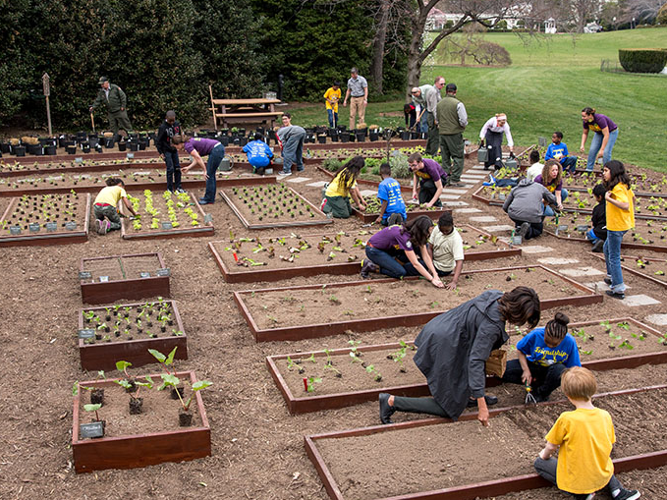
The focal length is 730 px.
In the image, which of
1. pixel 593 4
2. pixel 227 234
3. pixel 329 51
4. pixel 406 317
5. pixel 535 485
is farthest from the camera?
pixel 593 4

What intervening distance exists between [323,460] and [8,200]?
9.32m

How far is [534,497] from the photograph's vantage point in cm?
486

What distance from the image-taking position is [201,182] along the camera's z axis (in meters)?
13.1

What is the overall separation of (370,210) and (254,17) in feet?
50.2

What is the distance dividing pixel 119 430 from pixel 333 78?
73.1 feet

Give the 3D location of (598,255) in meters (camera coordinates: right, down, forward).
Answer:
(3.58, 0.08, 9.94)

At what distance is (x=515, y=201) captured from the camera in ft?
34.8

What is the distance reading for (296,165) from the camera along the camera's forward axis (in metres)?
14.7

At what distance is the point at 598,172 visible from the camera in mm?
14264

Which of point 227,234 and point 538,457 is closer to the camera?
point 538,457

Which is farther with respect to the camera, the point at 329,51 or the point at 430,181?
the point at 329,51

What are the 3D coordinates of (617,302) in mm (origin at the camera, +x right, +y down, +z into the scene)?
(3205, 591, 8316)

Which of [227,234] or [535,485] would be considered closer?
[535,485]

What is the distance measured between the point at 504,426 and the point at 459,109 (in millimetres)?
8066

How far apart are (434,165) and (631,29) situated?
178 feet

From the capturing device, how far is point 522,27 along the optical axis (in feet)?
76.9

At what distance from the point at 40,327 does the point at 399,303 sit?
149 inches

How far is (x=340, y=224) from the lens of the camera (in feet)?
36.1

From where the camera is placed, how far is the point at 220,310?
7.91 m

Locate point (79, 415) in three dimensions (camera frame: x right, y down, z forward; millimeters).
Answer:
(-1924, 1248, 5430)

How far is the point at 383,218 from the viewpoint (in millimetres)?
10263

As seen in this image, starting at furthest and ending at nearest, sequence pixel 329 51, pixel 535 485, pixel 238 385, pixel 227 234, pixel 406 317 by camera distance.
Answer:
pixel 329 51, pixel 227 234, pixel 406 317, pixel 238 385, pixel 535 485
